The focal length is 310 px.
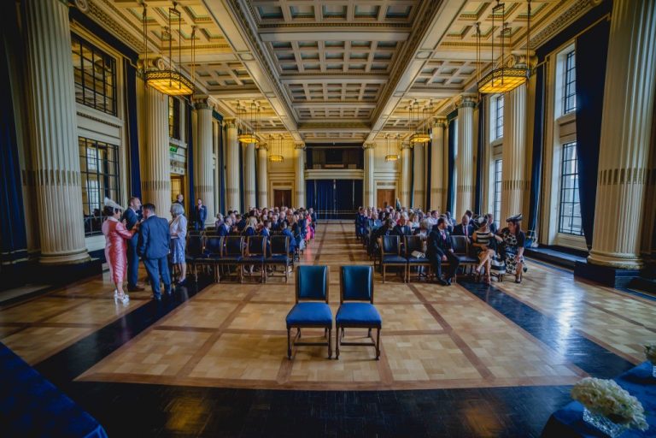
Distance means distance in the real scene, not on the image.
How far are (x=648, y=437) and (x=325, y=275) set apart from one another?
2.88m

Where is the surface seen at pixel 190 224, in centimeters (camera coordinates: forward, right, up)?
(1270, -570, -23)

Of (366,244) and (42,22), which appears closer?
(42,22)

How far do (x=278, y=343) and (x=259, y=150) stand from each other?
1972 centimetres

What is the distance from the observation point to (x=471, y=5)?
707 cm

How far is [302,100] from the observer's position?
14148 millimetres

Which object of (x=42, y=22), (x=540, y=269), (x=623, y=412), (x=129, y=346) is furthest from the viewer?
(x=540, y=269)

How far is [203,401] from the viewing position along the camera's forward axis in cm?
268

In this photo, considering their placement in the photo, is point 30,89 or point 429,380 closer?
point 429,380

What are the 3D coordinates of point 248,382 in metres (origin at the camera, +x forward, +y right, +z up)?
(2.96, -0.76, -1.58)

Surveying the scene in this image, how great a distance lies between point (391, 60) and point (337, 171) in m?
13.2

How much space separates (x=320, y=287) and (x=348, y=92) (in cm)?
1130

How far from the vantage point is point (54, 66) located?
19.3 ft

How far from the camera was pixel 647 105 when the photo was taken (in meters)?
5.62

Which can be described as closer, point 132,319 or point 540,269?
point 132,319

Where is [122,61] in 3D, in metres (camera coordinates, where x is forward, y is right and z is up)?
(8.37, -5.59, 4.29)

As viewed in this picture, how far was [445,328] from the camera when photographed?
4215 mm

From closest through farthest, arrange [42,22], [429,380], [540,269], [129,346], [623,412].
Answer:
1. [623,412]
2. [429,380]
3. [129,346]
4. [42,22]
5. [540,269]

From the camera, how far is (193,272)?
284 inches

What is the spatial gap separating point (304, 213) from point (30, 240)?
27.3 ft

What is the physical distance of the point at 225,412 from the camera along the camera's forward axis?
2541 mm

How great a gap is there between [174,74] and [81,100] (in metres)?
2.98

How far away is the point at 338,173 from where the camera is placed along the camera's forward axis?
23.1 m
